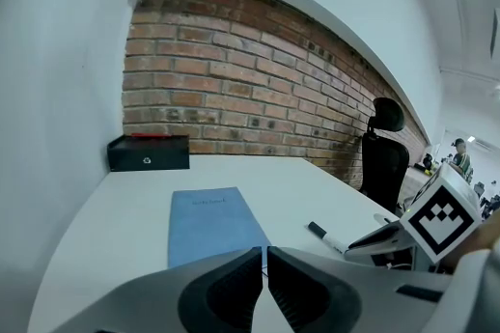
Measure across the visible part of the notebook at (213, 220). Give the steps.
True size ≈ 14.9 cm
Edges: (169, 230), (251, 213)
Size in the image = √((251 - 169)² + (230 - 213)²) = 84 px
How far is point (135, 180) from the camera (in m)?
0.31
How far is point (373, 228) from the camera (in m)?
0.31
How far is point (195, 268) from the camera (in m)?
0.07
